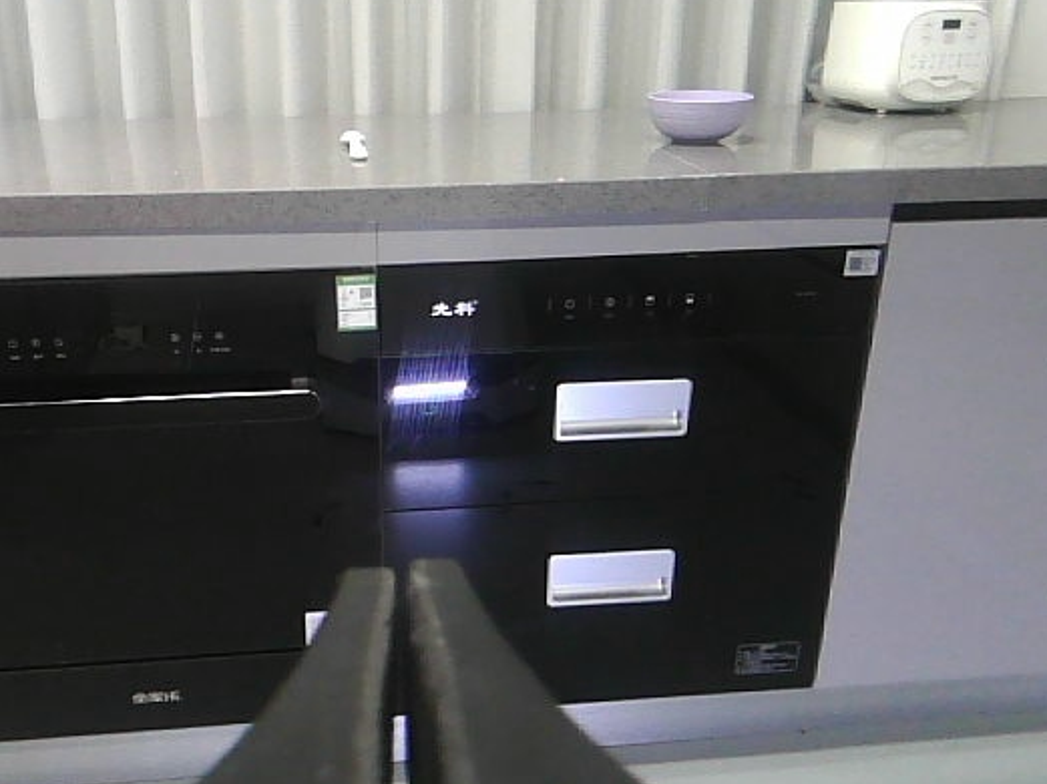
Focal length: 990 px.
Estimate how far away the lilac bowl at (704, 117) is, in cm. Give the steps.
Actual size ≈ 11.6 cm
Opposite edges: (652, 117), (746, 117)
Apparent size = 746 - 652 = 94 px
Distance = focal length * actual size / apparent size = 990 * 11.6 / 94 = 122.2 cm
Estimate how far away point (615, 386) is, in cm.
119.5
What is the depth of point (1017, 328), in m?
1.205
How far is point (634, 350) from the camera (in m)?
1.179
